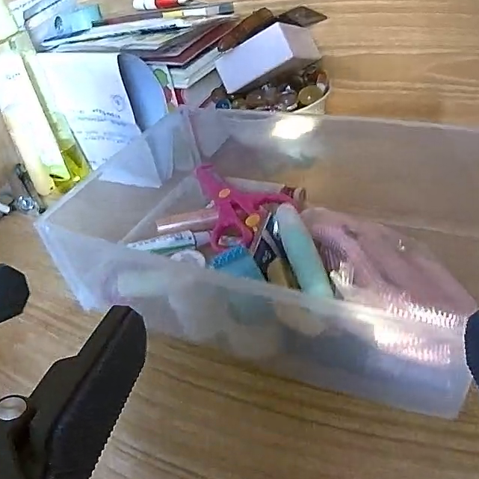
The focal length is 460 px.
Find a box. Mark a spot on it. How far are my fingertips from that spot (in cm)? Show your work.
Where the fingertips would meet: at (307, 321), depth ≈ 12.9 cm
Box: at (280, 49), depth ≈ 36.9 cm
Forward = object depth − fingertip depth = 36.9 − 12.9 = 24.0 cm
Right of the fingertips ≈ -2.0 cm
Down from the fingertips ≈ -15.6 cm
Straight-line distance = √(forward² + right² + down²) = √(24.0² + (-2.0)² + (-15.6)²) = 28.7 cm
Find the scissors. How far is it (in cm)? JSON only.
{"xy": [238, 208], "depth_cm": 31.5}
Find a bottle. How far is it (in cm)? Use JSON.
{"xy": [48, 147], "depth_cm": 39.2}
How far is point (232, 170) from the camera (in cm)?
37.2
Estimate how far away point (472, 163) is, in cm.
28.0
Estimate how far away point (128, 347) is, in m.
0.10
